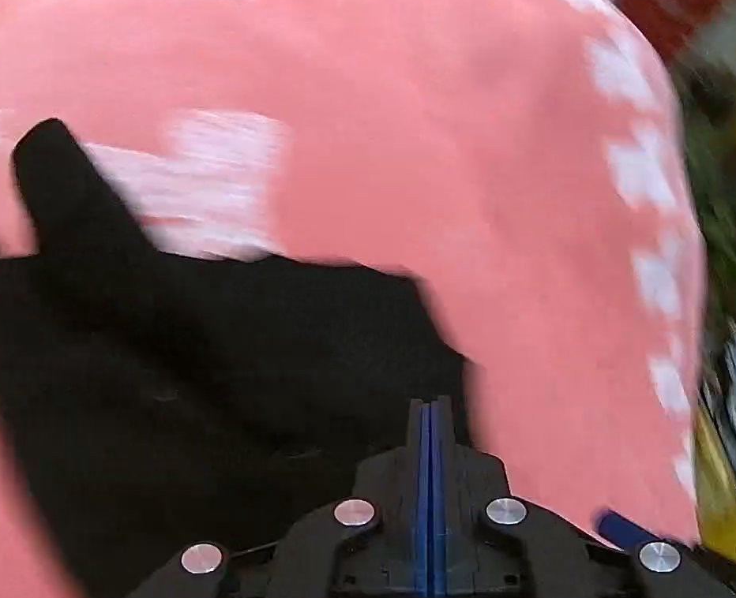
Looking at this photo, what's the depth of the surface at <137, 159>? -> roughly 35.3 cm
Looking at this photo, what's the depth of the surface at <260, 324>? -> roughly 30.1 cm
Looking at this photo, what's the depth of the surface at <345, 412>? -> roughly 28.5 cm
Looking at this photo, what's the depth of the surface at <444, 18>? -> roughly 58.1 cm
